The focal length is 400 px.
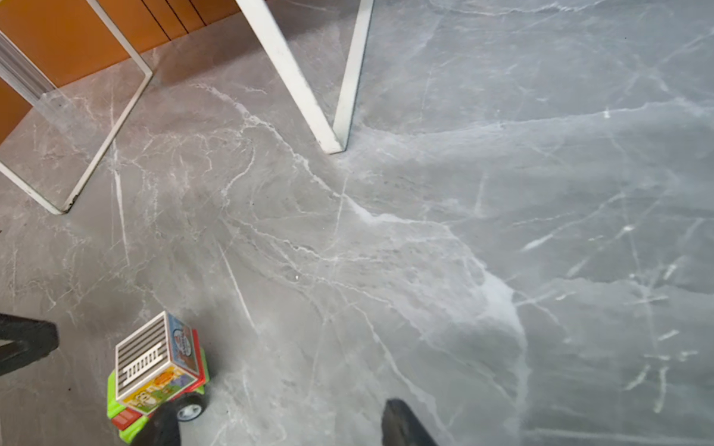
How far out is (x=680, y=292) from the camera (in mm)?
151

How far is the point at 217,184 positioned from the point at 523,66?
199 millimetres

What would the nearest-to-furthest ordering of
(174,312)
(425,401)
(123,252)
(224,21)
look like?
1. (425,401)
2. (174,312)
3. (123,252)
4. (224,21)

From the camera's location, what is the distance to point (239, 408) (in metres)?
0.176

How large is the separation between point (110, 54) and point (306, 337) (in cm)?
63.7

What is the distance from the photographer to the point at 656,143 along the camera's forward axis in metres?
0.181

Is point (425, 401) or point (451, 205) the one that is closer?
point (425, 401)

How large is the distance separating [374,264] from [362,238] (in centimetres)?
1.6

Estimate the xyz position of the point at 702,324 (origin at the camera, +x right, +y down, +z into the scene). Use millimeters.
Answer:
(100, 27, 145)

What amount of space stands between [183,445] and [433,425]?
10.9 centimetres

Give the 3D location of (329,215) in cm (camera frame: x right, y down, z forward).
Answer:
(-1.7, -0.4, 22.0)

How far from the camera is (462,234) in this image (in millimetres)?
187

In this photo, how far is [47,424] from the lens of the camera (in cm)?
20.7

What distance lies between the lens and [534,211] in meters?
0.182

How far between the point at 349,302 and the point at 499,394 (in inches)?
2.57

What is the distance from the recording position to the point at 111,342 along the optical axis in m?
0.224

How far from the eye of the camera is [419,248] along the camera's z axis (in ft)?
0.625

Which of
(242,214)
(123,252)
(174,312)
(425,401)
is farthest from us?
(123,252)

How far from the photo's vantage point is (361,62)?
28.5 centimetres

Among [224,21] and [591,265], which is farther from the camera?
[224,21]

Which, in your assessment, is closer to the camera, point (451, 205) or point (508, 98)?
point (451, 205)

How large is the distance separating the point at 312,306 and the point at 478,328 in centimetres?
7.1

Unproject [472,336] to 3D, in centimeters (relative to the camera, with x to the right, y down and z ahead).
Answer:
(4.0, 3.8, 16.3)
